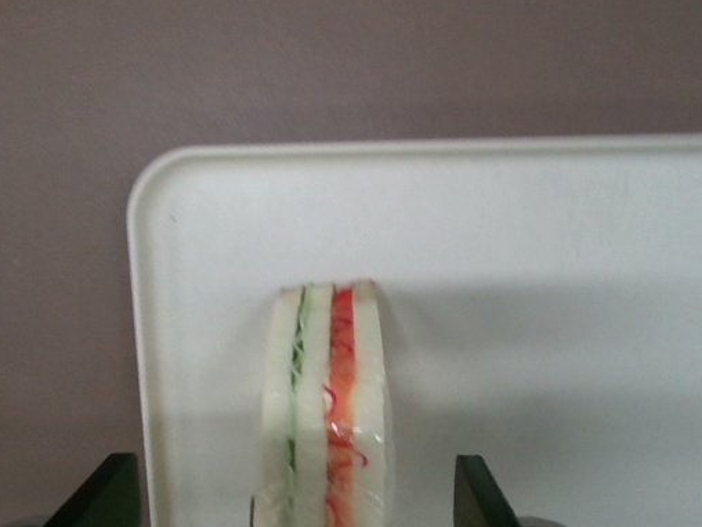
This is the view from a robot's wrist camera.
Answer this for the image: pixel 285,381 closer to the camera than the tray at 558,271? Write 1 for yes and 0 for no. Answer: 1
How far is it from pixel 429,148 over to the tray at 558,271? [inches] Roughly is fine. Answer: Somewhere around 3 in.
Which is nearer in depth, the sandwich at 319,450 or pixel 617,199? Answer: The sandwich at 319,450 is closer to the camera.
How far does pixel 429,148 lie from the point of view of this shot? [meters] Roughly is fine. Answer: It's 0.25 m away.
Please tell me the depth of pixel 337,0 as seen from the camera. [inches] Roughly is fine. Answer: Roughly 10 in from the viewpoint.
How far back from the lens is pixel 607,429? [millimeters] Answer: Looks like 262 mm.
